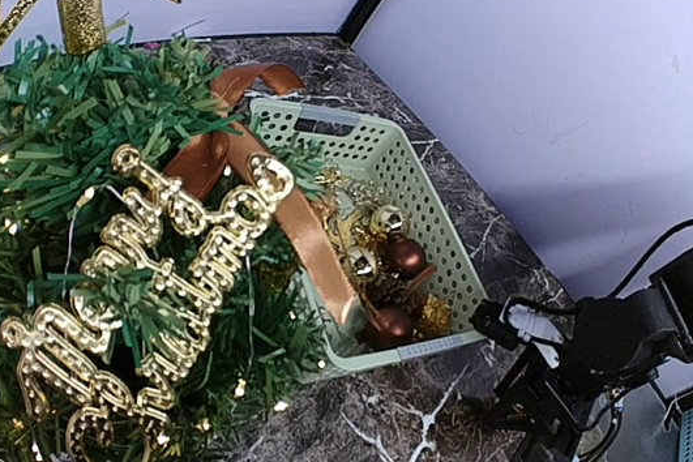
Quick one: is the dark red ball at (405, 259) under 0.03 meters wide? No.
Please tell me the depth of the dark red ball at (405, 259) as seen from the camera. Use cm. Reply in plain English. The camera sees the dark red ball at (405, 259) at a depth of 49.1 centimeters.
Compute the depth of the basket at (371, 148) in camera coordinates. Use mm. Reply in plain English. Seen from the camera, the basket at (371, 148) lies at a depth of 559 millimeters.
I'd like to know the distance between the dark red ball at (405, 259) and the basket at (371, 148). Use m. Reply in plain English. Straight-line distance, the dark red ball at (405, 259) to the basket at (371, 148): 0.158 meters.
